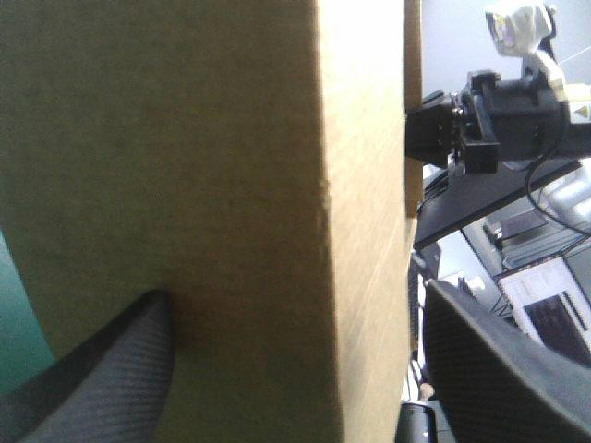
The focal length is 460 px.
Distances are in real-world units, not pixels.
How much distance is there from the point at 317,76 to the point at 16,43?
7.9cm

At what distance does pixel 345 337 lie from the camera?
0.11 metres

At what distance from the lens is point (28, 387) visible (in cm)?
7.6

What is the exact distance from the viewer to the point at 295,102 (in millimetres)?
91

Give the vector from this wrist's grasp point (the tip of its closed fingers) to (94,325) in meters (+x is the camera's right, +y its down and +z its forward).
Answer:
(-0.059, 0.006, 0.015)

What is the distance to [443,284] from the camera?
113 millimetres

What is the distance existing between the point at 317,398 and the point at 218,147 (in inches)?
2.60

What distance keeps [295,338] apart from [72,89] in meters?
0.08

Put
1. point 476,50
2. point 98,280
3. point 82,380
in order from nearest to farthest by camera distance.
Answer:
point 82,380 → point 98,280 → point 476,50

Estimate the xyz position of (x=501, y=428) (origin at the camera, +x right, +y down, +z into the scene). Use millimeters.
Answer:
(36, 40, 80)

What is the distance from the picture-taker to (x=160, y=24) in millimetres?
97

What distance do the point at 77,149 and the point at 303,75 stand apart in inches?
2.51

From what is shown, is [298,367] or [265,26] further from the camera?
[298,367]

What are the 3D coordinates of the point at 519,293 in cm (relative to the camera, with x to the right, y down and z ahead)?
(60.9, 25.6, 123.5)

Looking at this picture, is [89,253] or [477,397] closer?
[477,397]

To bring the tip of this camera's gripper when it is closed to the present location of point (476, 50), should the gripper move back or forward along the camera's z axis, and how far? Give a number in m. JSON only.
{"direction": "forward", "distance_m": 1.667}

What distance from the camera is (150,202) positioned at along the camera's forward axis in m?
0.11

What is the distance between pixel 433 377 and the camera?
11.2 centimetres

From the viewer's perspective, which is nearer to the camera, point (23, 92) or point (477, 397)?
point (477, 397)

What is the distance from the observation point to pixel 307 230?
0.326 ft

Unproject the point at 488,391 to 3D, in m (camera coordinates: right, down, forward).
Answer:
(0.036, 0.036, 0.085)

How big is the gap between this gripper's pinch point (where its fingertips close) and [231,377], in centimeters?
2.4

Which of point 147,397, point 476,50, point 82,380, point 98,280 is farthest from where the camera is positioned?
point 476,50

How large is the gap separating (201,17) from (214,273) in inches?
2.31

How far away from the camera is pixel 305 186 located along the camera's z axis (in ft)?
0.32

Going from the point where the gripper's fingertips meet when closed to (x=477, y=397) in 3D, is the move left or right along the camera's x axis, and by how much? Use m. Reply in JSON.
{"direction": "right", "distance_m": 0.035}

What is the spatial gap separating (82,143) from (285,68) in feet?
0.19
